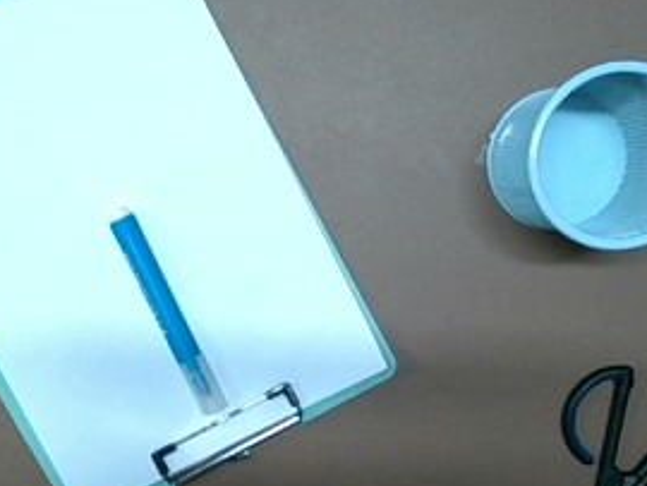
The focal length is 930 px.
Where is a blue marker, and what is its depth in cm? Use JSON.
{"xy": [130, 235], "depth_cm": 53.9}
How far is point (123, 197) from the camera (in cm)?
54.8
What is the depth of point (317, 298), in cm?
55.2
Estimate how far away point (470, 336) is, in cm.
55.4
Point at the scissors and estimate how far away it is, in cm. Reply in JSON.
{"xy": [614, 484], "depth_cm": 56.0}
